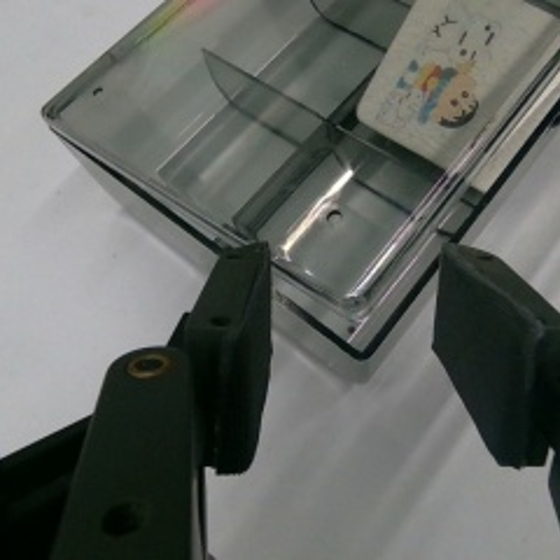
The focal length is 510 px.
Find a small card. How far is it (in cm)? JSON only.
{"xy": [472, 47], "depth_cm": 16.5}
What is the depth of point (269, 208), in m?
0.177
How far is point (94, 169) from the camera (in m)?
0.160
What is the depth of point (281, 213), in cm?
18.3
